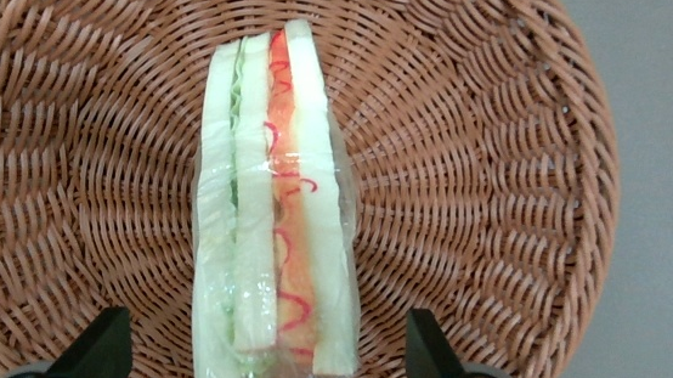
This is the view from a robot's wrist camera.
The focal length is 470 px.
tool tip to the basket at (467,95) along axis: 8.5 centimeters
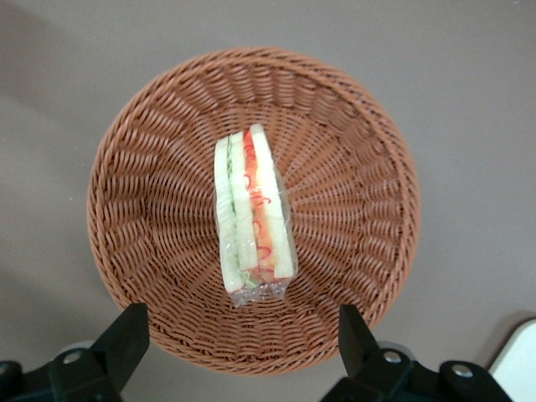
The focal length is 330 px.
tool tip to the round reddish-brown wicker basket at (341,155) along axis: 16.8 centimeters
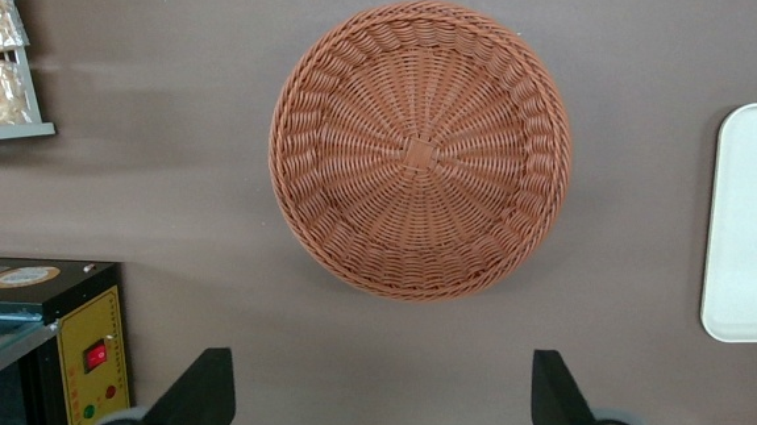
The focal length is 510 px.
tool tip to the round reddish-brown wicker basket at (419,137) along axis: 38.2 centimeters
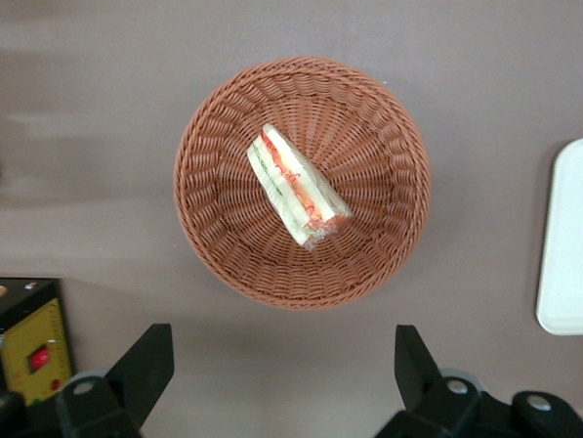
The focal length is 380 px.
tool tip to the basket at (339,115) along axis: 30.8 centimeters
